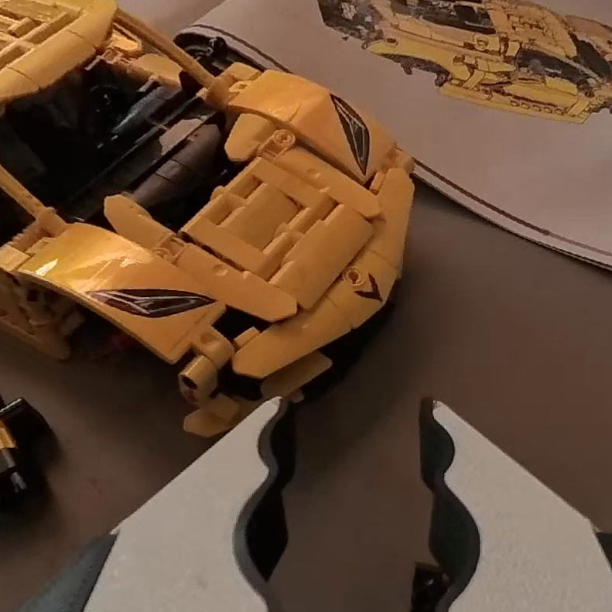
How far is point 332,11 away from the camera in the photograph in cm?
33.3

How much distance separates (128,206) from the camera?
20.6cm

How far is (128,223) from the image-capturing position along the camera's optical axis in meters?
0.203

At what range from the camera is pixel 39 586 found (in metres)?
0.172

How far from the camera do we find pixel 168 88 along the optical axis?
25.8cm

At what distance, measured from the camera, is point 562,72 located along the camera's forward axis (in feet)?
1.047

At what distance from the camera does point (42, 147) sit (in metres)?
0.255

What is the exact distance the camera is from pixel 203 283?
19.2 centimetres

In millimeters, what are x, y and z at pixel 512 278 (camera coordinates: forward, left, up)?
(239, -79, 7)

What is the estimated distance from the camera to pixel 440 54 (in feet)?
1.069
